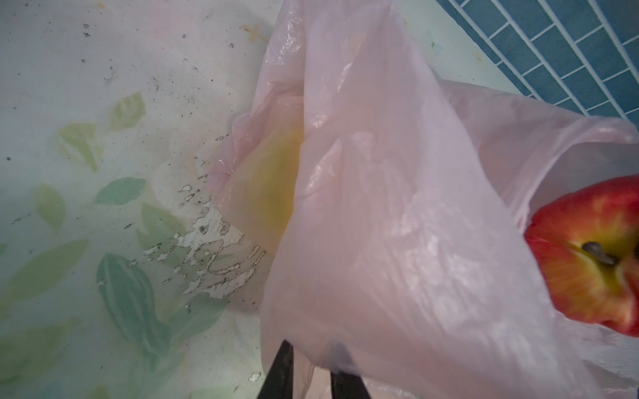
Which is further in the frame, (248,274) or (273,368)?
(248,274)

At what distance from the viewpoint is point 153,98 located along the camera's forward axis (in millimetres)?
166

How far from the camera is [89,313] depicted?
126mm

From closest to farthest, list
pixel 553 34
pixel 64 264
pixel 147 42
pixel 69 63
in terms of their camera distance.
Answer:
pixel 64 264 < pixel 69 63 < pixel 147 42 < pixel 553 34

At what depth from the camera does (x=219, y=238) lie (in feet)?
0.537

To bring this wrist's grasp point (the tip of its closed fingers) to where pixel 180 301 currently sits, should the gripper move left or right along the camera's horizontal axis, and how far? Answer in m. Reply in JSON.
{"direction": "left", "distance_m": 0.084}

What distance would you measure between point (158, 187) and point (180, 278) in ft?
0.200

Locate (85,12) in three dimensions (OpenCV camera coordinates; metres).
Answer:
(-0.159, -0.138, 0.159)

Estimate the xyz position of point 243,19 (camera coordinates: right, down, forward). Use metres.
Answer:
(-0.065, -0.180, 0.217)

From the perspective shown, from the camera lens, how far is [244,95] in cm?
19.9

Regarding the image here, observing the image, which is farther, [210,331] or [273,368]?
[210,331]

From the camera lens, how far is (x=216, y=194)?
17.0 centimetres

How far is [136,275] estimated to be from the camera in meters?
0.139

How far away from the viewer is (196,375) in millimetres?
141

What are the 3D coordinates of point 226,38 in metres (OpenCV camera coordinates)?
(-0.077, -0.153, 0.204)

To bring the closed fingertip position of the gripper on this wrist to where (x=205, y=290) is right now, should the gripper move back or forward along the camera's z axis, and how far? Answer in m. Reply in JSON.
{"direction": "forward", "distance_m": 0.059}

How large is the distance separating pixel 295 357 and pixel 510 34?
0.686 metres

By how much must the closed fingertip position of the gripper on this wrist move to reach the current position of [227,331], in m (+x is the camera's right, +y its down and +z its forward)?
(-0.056, 0.021, 0.059)

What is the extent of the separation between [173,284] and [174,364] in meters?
0.045

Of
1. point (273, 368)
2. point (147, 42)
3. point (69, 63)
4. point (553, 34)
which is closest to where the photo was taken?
point (273, 368)

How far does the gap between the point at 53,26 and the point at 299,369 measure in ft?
0.824

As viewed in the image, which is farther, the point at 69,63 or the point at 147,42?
the point at 147,42

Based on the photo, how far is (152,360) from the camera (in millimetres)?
134

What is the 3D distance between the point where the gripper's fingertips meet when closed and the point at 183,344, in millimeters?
96

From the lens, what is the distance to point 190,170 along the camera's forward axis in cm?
16.6

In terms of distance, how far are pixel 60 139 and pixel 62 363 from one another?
0.122 metres

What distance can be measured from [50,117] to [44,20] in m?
0.066
